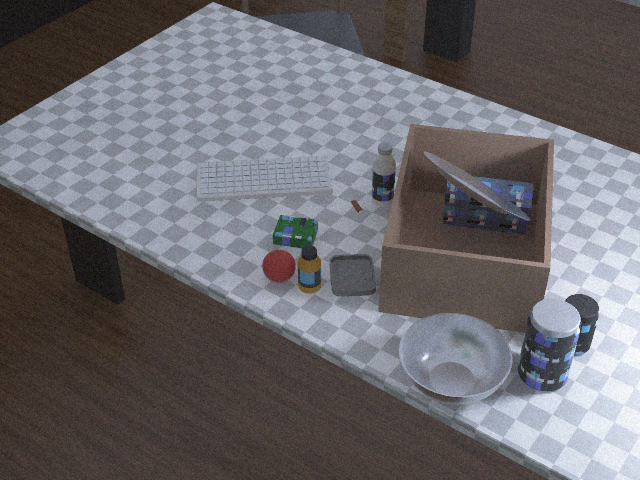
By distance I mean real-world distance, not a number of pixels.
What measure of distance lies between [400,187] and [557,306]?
1.307ft

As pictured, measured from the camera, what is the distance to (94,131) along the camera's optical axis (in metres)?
2.29

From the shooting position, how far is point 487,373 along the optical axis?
1685mm

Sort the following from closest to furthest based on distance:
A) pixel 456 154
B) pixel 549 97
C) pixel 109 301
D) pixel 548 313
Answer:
pixel 548 313 < pixel 456 154 < pixel 109 301 < pixel 549 97

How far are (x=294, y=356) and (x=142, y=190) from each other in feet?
3.42

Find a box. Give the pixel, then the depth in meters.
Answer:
(295,231), 1.961 meters

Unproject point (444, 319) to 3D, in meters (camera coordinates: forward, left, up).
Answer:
(1.721, -0.227, -0.145)

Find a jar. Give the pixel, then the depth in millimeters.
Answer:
(549, 344), 1589 millimeters

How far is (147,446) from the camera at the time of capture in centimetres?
272.3

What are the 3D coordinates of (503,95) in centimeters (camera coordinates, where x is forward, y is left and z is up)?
(412.5, -80.1, 63.1)

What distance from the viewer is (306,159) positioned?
7.114 ft

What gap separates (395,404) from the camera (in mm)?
2837

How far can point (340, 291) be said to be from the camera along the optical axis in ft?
6.06

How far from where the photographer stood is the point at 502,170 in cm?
202.2

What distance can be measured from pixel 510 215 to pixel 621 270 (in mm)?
247

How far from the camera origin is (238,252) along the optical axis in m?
1.95

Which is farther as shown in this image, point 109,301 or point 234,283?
point 109,301

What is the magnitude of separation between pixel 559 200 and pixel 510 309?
432 millimetres

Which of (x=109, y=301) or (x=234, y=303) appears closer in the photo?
(x=234, y=303)
